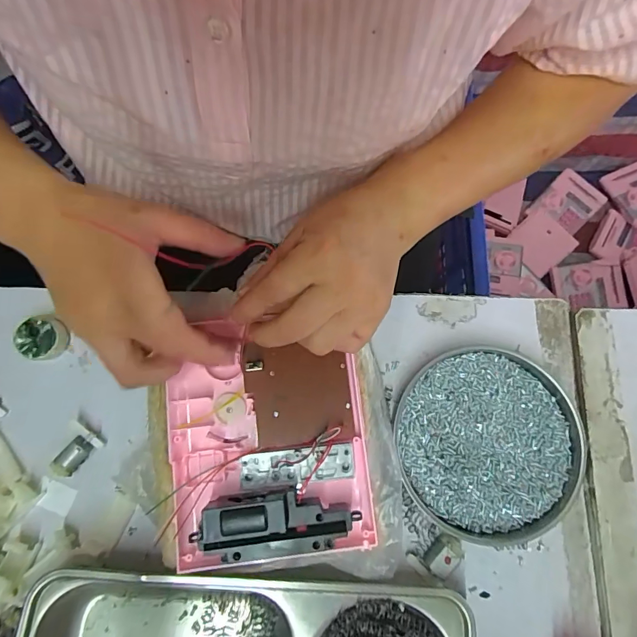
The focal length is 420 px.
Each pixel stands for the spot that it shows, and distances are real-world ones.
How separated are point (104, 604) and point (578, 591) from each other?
0.338 metres

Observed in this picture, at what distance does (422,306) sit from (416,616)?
0.220m

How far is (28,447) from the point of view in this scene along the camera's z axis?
0.323m

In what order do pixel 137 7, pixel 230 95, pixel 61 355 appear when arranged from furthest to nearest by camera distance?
pixel 61 355
pixel 230 95
pixel 137 7

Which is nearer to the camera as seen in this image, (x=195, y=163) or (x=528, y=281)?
(x=195, y=163)

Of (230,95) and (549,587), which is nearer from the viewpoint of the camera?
(230,95)

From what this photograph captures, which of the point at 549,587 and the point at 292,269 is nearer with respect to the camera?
the point at 292,269

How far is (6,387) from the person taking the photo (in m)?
0.329

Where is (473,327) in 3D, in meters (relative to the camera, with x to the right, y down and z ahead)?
(0.127, 0.007, 0.347)

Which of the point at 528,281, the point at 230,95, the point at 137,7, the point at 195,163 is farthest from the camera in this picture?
the point at 528,281

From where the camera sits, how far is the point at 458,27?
0.208m

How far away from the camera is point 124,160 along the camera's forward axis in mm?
283

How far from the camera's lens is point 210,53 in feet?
0.703

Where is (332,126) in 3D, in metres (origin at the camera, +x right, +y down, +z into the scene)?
(0.008, -0.111, 0.245)

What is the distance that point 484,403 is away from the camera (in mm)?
321

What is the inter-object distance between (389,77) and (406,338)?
19.0 centimetres

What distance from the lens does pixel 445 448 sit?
32.3 cm

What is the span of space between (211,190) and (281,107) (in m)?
0.099

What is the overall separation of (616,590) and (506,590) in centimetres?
7.7

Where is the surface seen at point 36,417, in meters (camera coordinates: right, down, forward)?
(-0.218, 0.077, 0.326)

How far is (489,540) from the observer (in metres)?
0.303

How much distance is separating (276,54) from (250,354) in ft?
0.601

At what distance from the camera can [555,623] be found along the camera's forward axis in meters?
0.303
